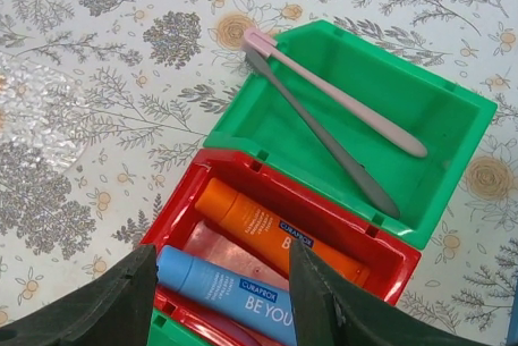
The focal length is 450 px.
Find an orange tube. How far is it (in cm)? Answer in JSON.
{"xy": [227, 207], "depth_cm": 32.6}
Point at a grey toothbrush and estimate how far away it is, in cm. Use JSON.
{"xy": [367, 184], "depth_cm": 35.9}
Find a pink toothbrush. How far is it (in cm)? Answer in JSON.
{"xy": [262, 42], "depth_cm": 35.8}
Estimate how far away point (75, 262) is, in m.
0.381
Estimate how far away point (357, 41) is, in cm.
32.9
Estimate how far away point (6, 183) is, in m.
0.403
